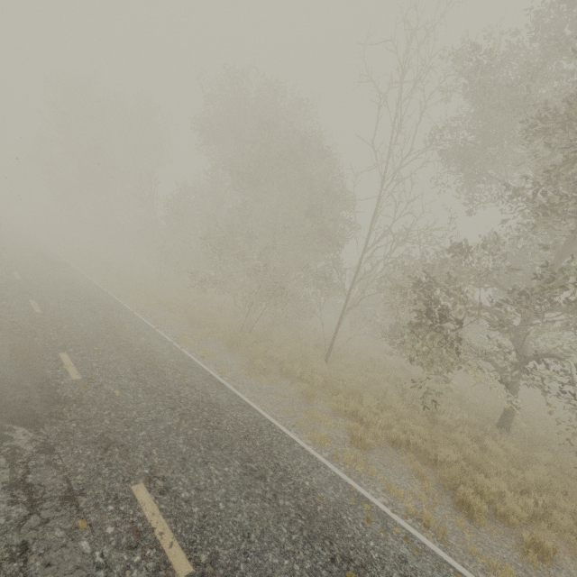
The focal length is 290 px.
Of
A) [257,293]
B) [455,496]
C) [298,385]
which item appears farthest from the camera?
[257,293]

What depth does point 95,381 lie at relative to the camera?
662 cm

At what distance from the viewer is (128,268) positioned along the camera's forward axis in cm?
2531

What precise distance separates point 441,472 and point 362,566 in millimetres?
3838

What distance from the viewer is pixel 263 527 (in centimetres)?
419

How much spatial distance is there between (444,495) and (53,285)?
55.2 feet

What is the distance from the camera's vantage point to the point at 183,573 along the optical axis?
3.30 metres

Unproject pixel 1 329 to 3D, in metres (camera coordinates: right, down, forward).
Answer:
(-7.78, 1.11, 7.82)

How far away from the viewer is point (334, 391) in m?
11.0

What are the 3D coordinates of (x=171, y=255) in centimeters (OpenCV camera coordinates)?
(-956, -269, 2362)

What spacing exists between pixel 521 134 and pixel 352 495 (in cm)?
996

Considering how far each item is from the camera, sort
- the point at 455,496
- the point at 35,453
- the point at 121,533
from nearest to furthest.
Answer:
1. the point at 121,533
2. the point at 35,453
3. the point at 455,496

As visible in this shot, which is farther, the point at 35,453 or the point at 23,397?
the point at 23,397

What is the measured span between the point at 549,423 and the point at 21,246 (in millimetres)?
33656

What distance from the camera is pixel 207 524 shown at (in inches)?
157

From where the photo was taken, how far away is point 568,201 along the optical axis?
7457 millimetres

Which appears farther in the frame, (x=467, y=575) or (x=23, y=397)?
(x=23, y=397)

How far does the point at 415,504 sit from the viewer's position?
6035mm

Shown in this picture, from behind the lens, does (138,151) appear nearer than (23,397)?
No

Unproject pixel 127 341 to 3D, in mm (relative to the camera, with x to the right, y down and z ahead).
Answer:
(-5321, 1744, 9539)

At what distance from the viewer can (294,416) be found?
8234 mm
